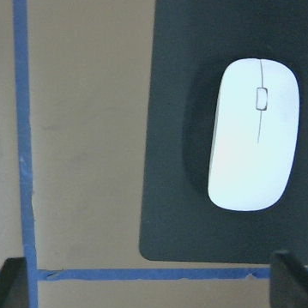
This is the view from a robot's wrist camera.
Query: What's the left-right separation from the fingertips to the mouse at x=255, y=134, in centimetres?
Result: Just about 8.3 centimetres right.
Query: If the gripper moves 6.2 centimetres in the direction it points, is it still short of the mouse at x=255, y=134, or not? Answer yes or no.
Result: yes
